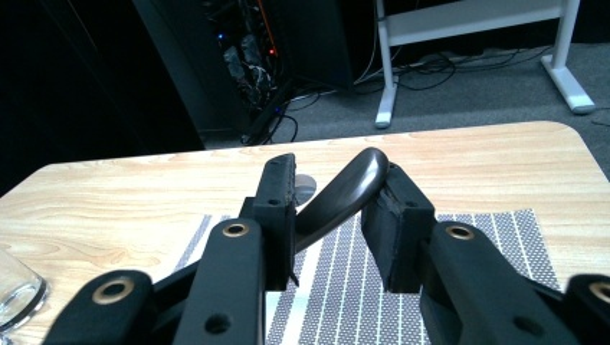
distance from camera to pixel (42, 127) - 117.5 centimetres
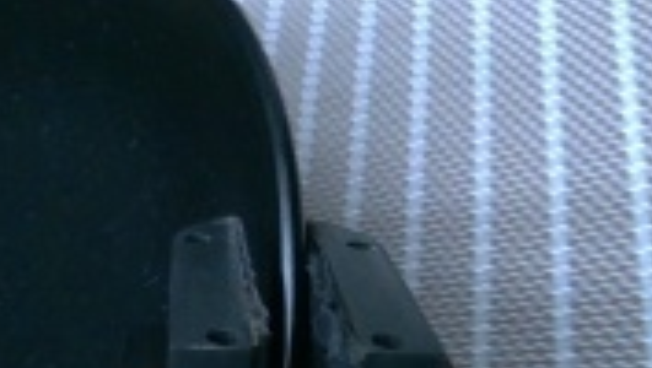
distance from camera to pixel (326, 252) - 9.6 centimetres
